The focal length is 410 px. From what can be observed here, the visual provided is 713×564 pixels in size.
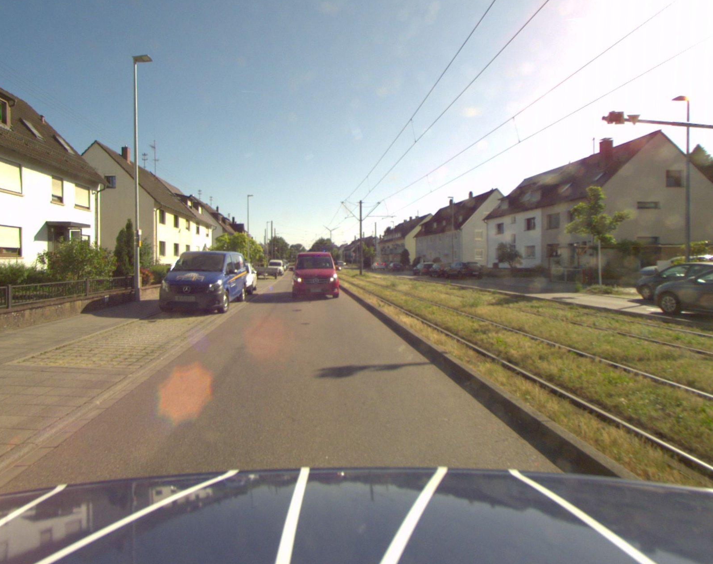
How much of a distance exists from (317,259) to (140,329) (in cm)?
996

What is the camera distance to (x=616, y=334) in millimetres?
9813

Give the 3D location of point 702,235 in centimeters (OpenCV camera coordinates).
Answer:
(2639, -375, 3530)

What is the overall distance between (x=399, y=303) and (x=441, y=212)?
66485 mm

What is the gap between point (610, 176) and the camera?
3469 cm

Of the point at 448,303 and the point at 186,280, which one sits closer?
the point at 186,280

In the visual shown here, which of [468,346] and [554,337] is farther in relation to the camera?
[554,337]

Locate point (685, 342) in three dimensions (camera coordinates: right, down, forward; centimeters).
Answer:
(634, 117, 898)

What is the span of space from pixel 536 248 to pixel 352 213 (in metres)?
18.9

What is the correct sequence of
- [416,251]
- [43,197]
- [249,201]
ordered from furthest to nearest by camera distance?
[416,251], [249,201], [43,197]

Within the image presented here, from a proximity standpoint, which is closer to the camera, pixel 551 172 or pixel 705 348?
pixel 705 348

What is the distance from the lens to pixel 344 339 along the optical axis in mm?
8815

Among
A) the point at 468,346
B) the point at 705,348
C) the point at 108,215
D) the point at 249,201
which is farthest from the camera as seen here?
the point at 249,201

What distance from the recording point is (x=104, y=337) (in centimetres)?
804

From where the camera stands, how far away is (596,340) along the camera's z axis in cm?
911

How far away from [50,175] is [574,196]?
3804 centimetres

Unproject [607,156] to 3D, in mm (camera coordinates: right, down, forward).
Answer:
(20278, -10450, 36209)

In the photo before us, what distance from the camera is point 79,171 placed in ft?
62.6

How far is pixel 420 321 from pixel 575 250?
2366 centimetres

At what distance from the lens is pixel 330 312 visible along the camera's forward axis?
13.2 meters

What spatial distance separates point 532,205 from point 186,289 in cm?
4006

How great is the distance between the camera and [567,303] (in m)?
17.2

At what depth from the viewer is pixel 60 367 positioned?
587 centimetres
